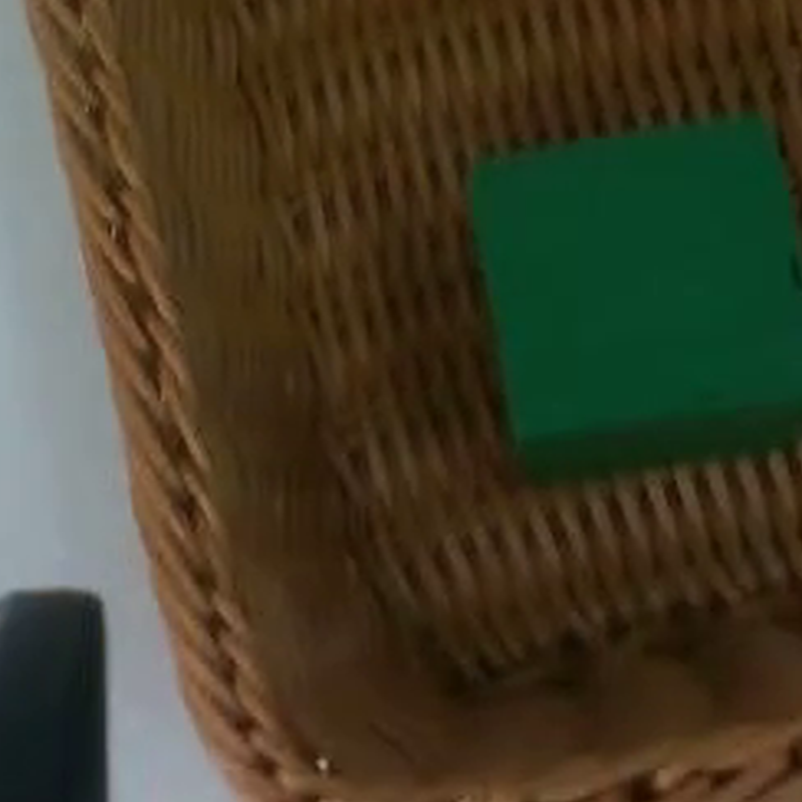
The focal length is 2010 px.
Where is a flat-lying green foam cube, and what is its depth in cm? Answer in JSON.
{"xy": [655, 310], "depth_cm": 32.5}
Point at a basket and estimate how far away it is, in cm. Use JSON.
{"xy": [458, 672], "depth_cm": 36.4}
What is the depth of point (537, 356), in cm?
32.6
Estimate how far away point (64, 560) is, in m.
0.394
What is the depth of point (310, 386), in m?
0.383
